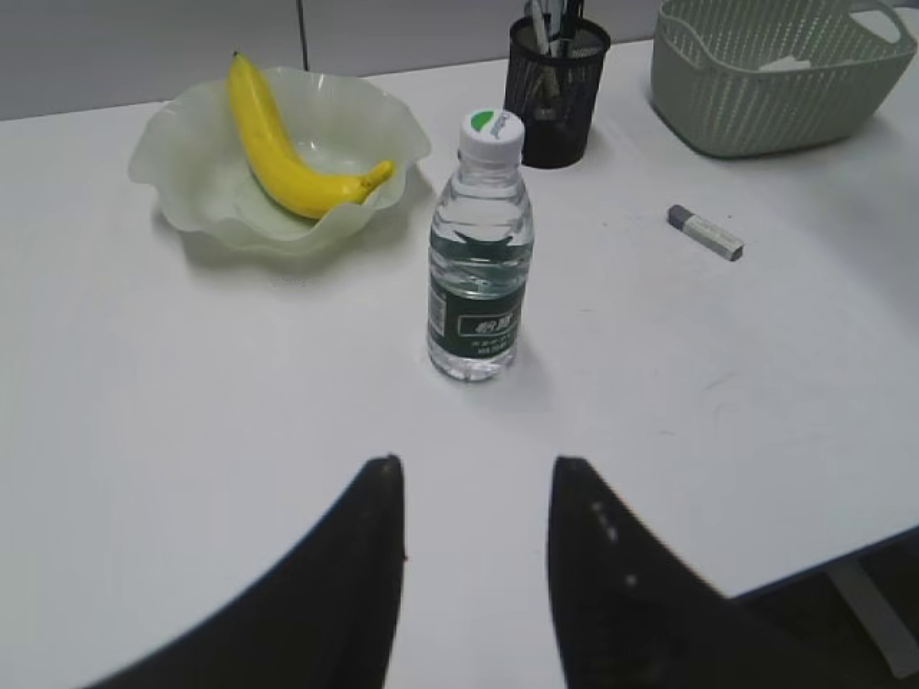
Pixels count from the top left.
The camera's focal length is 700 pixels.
Estimate how far from the lens the bottle at (481, 257) is. In cm, please. Just the number.
37.4
I need to line up with the bottle at (481, 257). How far sideways? In cm, please.
right 0.7
